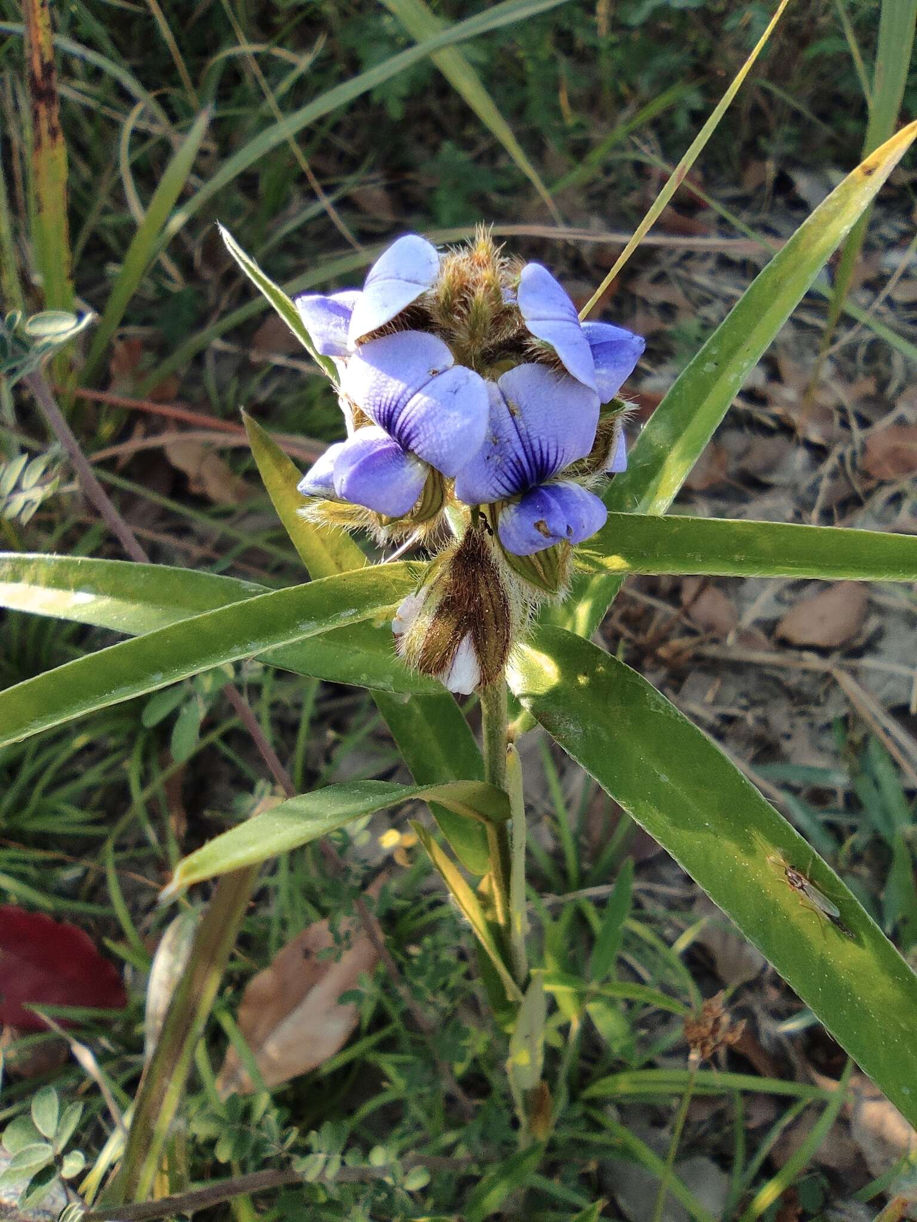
Let me know the depth of the hairy stem at pixel 498,777. 0.141 meters
Which of the spot at 131,999 and the narrow green leaf at pixel 415,718 is the camera farther from? the spot at 131,999
Say which is more distant from the camera: the spot at 556,690 or the spot at 910,1. the spot at 910,1
At what distance from the camera does the spot at 82,877 appear? 0.220 meters
Find the real distance, not the image one, between the hairy stem at pixel 498,777 and the narrow green leaf at pixel 415,718. 0.021 meters
